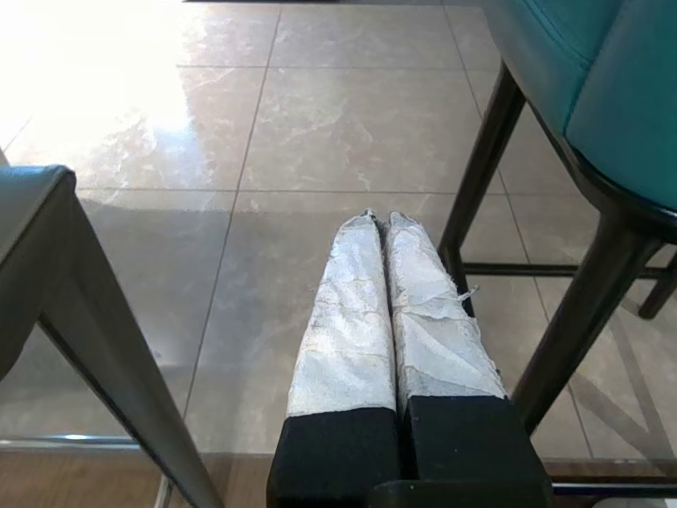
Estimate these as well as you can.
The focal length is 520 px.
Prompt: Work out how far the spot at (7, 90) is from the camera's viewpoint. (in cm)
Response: Roughly 144.4 cm

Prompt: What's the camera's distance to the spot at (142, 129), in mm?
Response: Roughly 1311 mm

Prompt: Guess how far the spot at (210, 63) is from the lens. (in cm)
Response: Roughly 156.7 cm

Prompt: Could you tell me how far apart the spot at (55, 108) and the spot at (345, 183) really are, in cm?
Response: Roughly 83.6 cm

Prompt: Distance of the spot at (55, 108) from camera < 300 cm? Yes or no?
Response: Yes

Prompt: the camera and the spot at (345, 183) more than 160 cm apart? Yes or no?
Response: No

